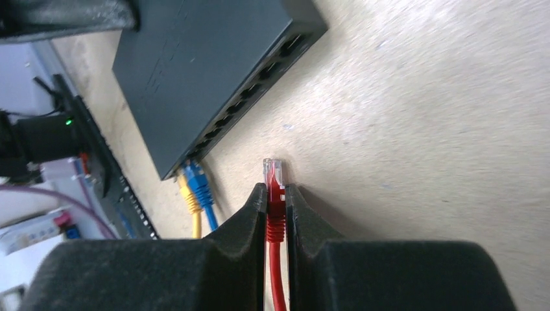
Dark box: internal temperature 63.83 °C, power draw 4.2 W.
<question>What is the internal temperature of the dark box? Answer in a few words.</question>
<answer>63.83 °C</answer>
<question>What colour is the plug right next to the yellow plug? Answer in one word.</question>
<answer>Blue</answer>
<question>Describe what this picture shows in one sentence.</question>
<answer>A black gripper holds a red cable with a clear-tipped plug over a light tabletop, near a dark box with a row of ports that has a blue and a yellow cable plugged in.</answer>
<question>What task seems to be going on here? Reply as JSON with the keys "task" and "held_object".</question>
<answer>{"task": "plugging a network cable into a box with ports", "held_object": "red cable with a plug"}</answer>
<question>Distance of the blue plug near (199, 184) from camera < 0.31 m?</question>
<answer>Yes.</answer>
